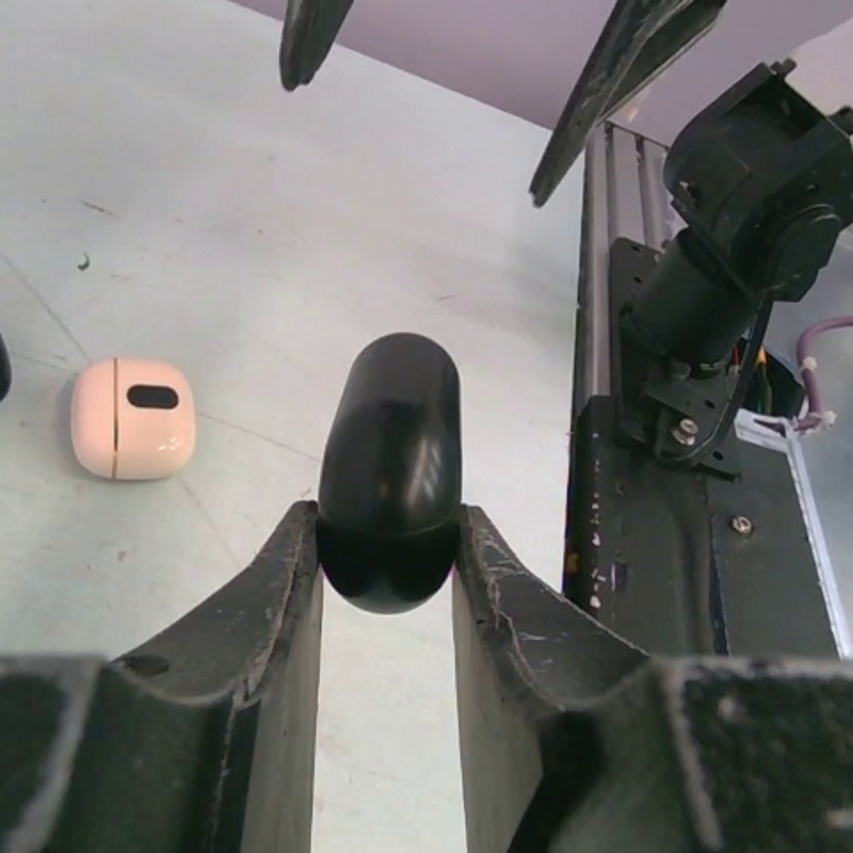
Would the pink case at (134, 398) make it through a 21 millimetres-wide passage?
No.

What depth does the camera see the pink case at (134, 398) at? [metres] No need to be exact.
0.29

